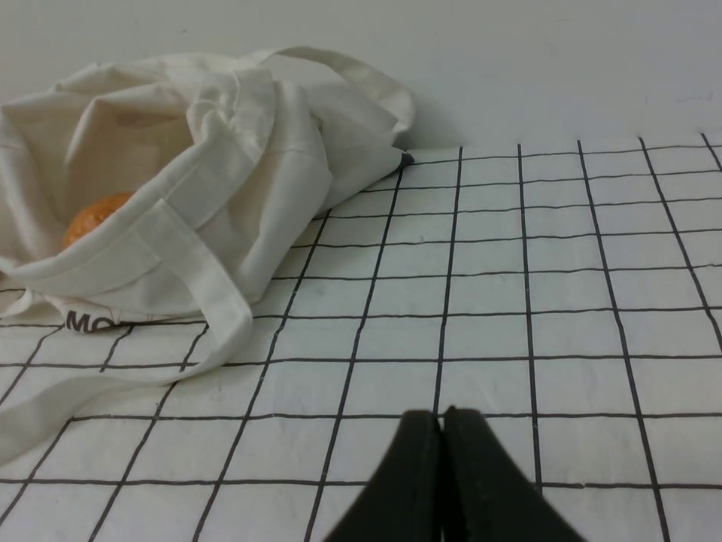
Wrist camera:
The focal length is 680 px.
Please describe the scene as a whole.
A crumpled off-white fabric bag lies on its side at the left of a white surface covered with black grid lines, with a strap trailing across the surface and a rounded orange-brown item visible in its opening. A plain, pale wall stands behind the surface. Dark, pointed gripper fingers are visible at the bottom edge of the view, and the rest of the gridded surface is largely empty.
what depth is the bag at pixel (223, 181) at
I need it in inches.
around 16.5 inches
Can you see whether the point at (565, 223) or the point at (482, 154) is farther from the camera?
the point at (482, 154)
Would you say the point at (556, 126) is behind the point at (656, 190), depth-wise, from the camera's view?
yes
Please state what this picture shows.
The picture shows an off-white fabric bag with a rounded orange-brown item inside it, resting on a white surface marked with a black grid.
